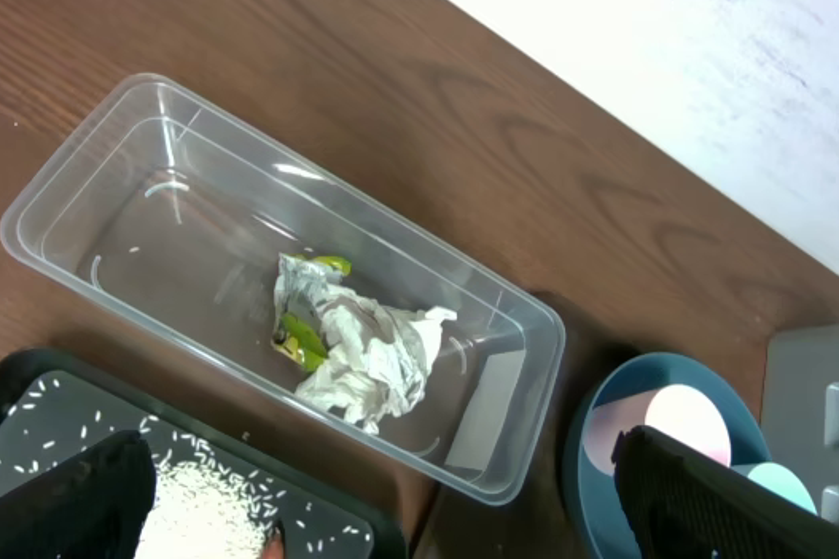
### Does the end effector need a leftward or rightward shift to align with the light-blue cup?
Right.

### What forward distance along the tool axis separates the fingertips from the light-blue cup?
291 mm.

